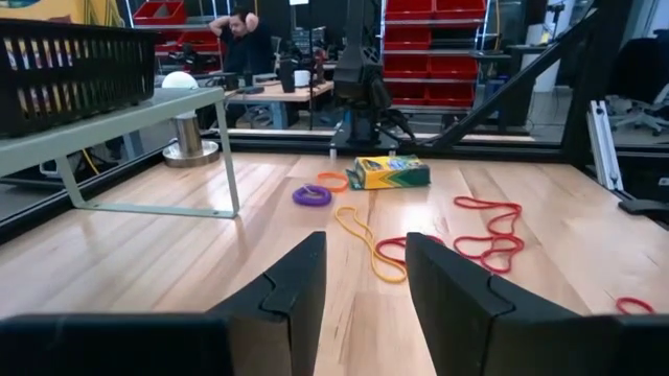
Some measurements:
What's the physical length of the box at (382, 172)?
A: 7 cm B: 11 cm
B: 11 cm
